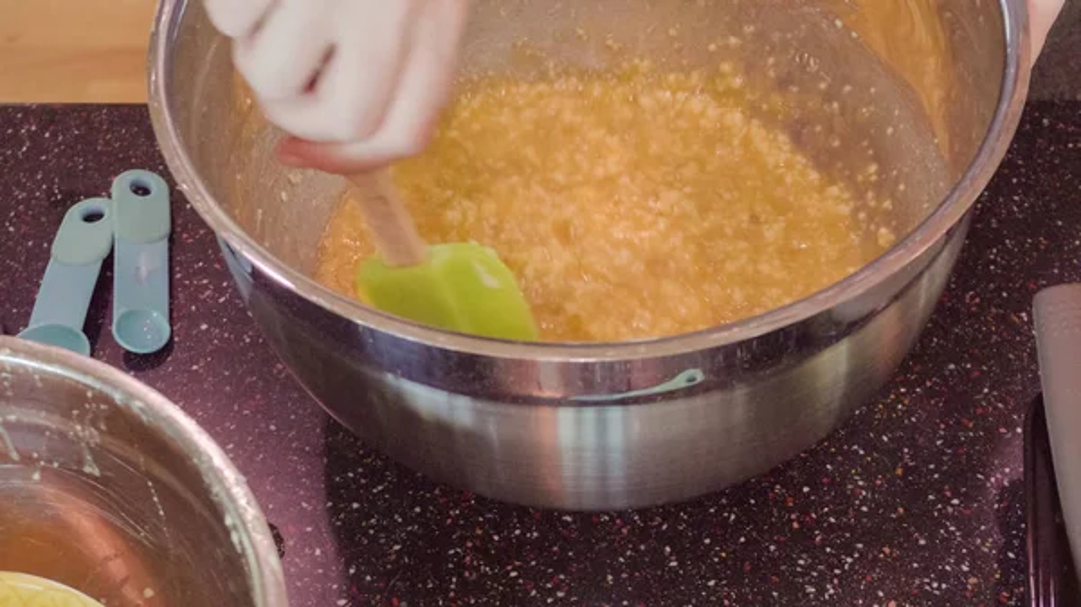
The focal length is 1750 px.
Prompt: Please compute the straight-line distance between the teal measuring spoon seen at 72,276 and the wooden spatula handle seen at 388,220. Tell me briefly.
Response: About 0.157 m.

Prompt: How far from pixel 970,364 is the green silicone spatula seen at 435,272? Tell me briefly.
Response: Roughly 0.231 m in a straight line.

Prompt: At what distance from the camera does the green silicone spatula appear? Answer in a sentence.
Response: Its depth is about 0.708 m.

Prompt: How much distance separates the camera from the wooden spatula handle seen at 388,220? Tell me briefly.
Response: Looks like 0.708 m.

